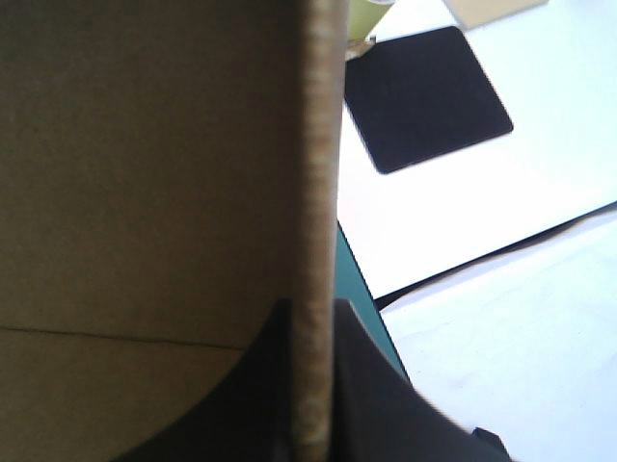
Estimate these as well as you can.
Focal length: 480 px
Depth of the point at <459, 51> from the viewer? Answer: The point at <459, 51> sits about 567mm away.
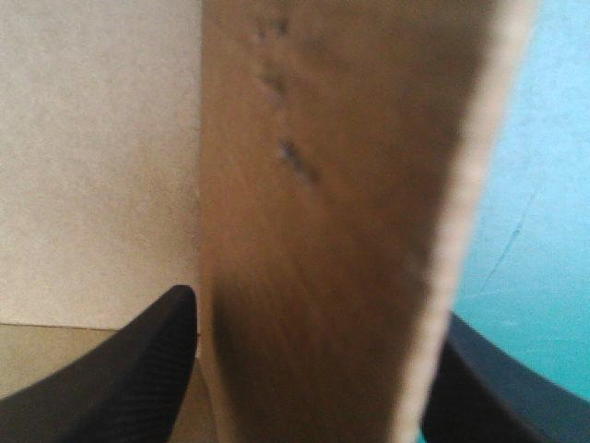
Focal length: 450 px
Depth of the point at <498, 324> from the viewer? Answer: The point at <498, 324> sits about 169mm away.
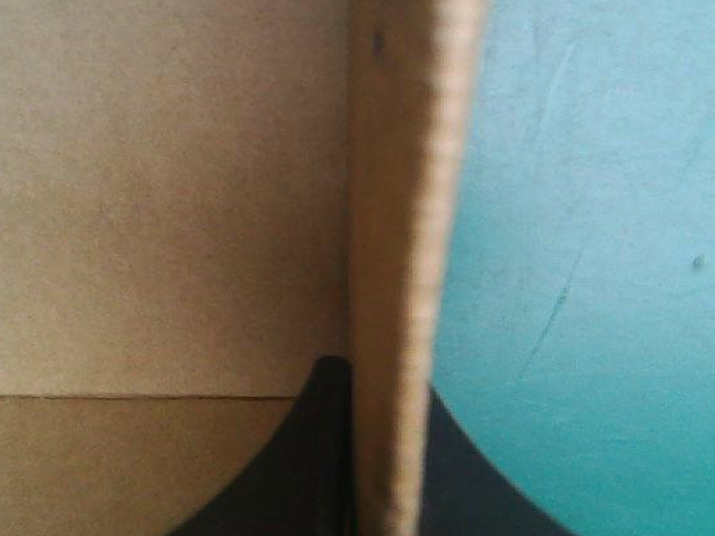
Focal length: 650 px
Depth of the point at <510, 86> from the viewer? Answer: The point at <510, 86> sits about 161mm away.
